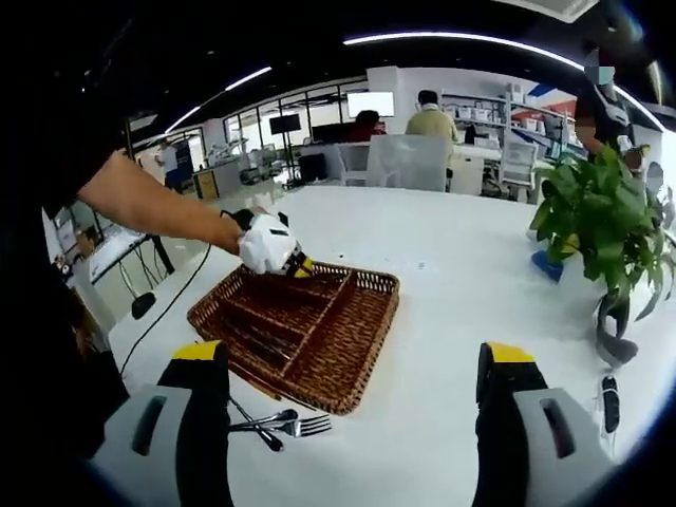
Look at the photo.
The point at x=231, y=135 is how far from the camera? Answer in m. Round it. Leave out the unit.
5.6
Please compute the straight-line distance between the point at x=473, y=112 and the point at x=390, y=67. Answer in m. Round it. Leave out the unit.
2.2
is the camera less than 9 meters away from the point at x=390, y=67
yes
How far away does the point at x=324, y=142 sit from the point where this was shot? Answer in m. Round it. Leave out the unit.
4.7
What's the camera depth reading for the point at x=211, y=224? Answer in m. Round it. Leave out the unit.
0.3
which of the point at x=199, y=350 and the point at x=353, y=279 does the camera see from farther away
point at x=353, y=279
